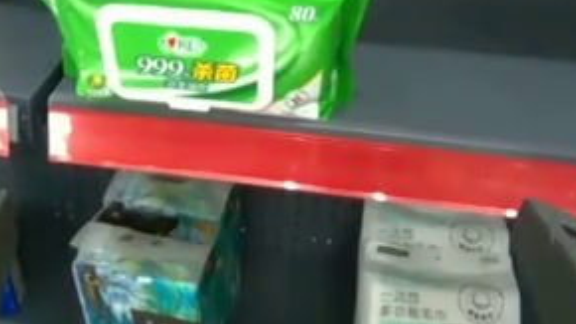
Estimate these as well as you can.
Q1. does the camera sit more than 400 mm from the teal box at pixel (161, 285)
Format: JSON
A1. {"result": true}

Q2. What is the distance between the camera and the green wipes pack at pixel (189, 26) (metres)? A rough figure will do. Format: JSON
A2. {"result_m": 0.41}

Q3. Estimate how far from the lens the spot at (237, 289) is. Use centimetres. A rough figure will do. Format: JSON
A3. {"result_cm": 80}

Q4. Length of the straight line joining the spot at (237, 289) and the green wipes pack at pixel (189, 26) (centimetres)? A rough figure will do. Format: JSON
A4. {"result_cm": 46}

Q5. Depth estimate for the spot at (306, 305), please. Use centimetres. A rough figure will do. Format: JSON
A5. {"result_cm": 83}

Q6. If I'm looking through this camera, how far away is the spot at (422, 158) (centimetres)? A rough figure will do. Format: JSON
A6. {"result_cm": 45}

